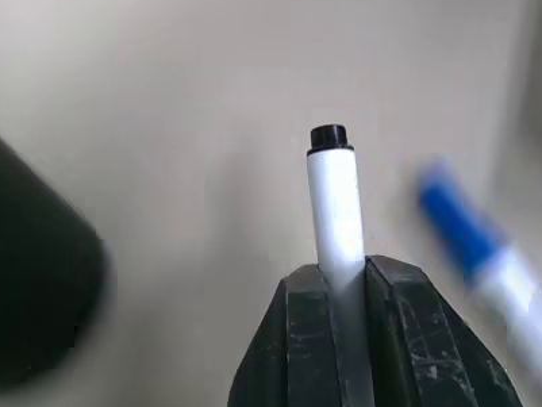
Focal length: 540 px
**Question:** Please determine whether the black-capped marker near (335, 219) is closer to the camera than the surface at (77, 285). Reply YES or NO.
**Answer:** YES

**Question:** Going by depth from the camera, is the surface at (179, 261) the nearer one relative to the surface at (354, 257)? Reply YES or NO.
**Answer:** NO

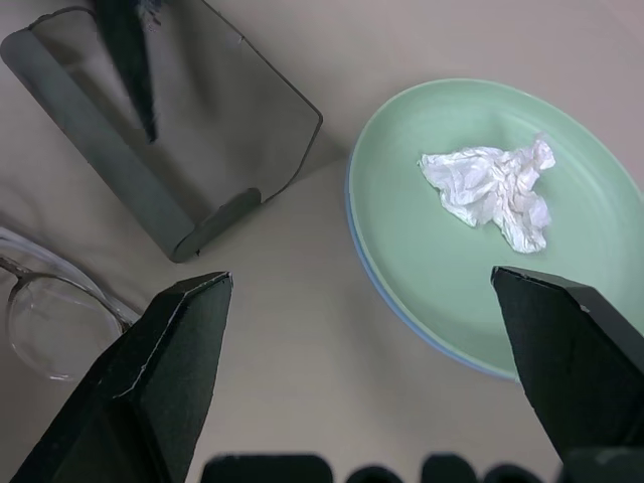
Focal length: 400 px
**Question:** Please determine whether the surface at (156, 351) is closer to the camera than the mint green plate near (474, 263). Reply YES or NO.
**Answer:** YES

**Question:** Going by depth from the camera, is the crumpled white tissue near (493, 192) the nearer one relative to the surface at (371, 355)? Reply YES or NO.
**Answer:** NO

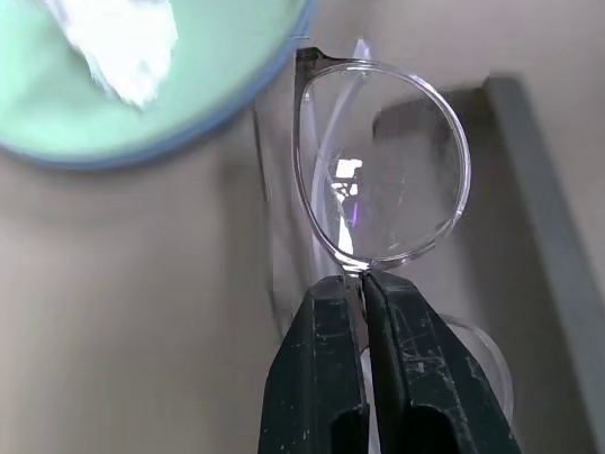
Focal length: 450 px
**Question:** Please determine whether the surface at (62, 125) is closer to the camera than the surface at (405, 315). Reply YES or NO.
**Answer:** NO

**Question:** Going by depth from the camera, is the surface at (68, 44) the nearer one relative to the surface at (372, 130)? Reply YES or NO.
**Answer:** NO

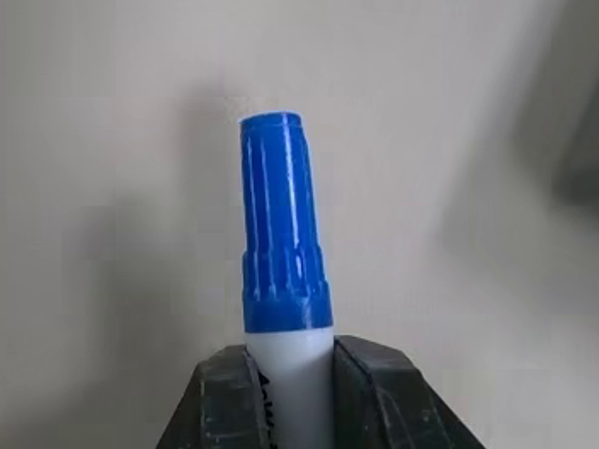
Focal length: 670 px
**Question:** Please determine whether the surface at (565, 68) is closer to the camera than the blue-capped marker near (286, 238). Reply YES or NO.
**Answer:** NO

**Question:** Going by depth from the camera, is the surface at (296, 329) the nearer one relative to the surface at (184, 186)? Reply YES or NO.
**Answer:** YES

